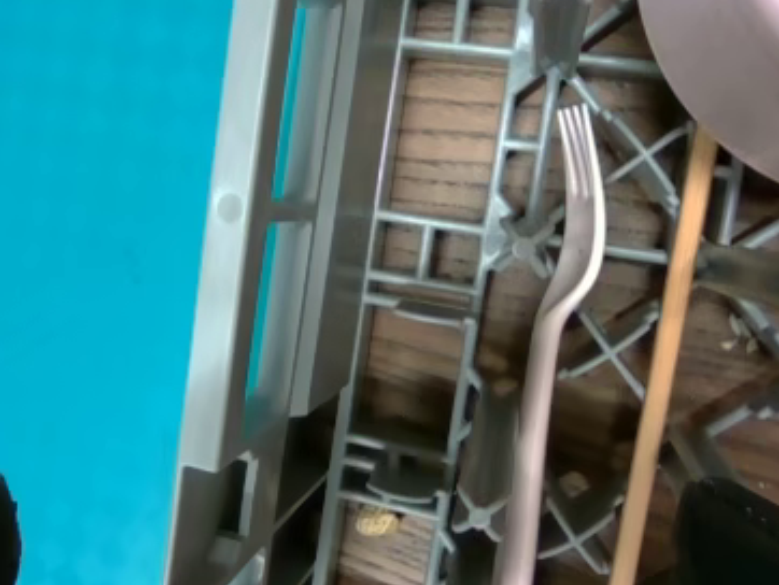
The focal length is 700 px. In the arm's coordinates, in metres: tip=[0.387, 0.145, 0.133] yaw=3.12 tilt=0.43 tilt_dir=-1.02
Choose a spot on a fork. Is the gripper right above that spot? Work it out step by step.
Fork: pixel (584, 207)
Where the gripper would land: (450, 336)
Offset right in the picture ≈ 0.037 m
Offset up in the picture ≈ 0.042 m
Picture right, in the arm's axes = (cos(yaw), sin(yaw)) = (cos(3.12), sin(3.12)) = (-1.000, 0.022)
Picture up, in the arm's axes = (-sin(yaw), cos(yaw)) = (-0.022, -1.000)
Move = offset right × picture right + offset up × picture up = 0.037 × (-1.000, 0.022) + 0.042 × (-0.022, -1.000) = (-0.038, -0.041) m
Goal = tip + move = (0.387, 0.145) + (-0.038, -0.041) = (0.349, 0.104) m
Length of the move = √((-0.038)² + (-0.041)²) = 0.056 m
Lined up (within 0.02 m)? 0.056 ≥ 0.02, so no
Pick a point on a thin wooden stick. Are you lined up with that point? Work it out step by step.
Thin wooden stick: pixel (646, 450)
Where the gripper would land: (450, 336)
Offset right in the picture ≈ 0.056 m
Offset up in the picture ≈ -0.023 m
Picture right, in the arm's axes = (cos(yaw), sin(yaw)) = (cos(3.12), sin(3.12)) = (-1.000, 0.022)
Picture up, in the arm's axes = (-sin(yaw), cos(yaw)) = (-0.022, -1.000)
Move = offset right × picture right + offset up × picture up = 0.056 × (-1.000, 0.022) + (-0.023) × (-0.022, -1.000) = (-0.055, 0.024) m
Goal = tip + move = (0.387, 0.145) + (-0.055, 0.024) = (0.332, 0.169) m
Length of the move = √((-0.055)² + 0.024²) = 0.060 m
Lined up (within 0.02 m)? 0.060 ≥ 0.02, so no
